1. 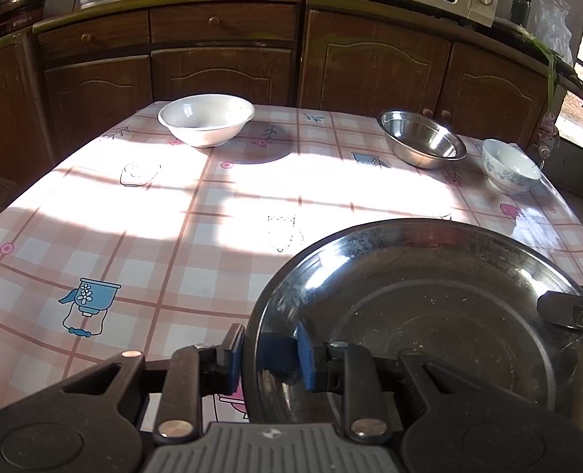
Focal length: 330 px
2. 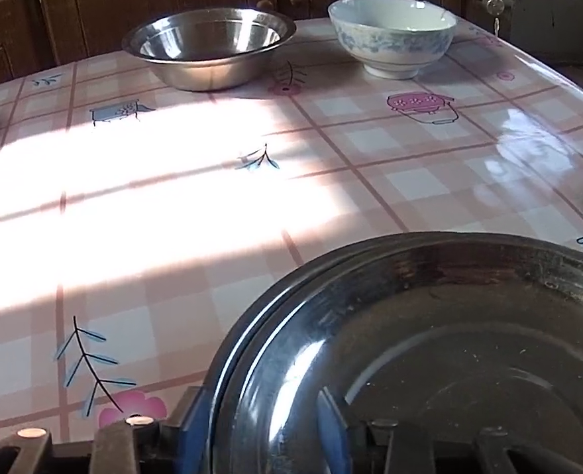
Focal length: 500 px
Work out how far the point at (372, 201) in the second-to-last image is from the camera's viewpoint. 439 millimetres
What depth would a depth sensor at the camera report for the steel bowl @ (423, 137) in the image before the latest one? 574 millimetres
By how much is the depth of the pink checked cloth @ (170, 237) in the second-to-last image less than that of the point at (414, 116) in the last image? 65 millimetres
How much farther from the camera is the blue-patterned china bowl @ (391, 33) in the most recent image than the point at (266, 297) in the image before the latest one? 254 millimetres
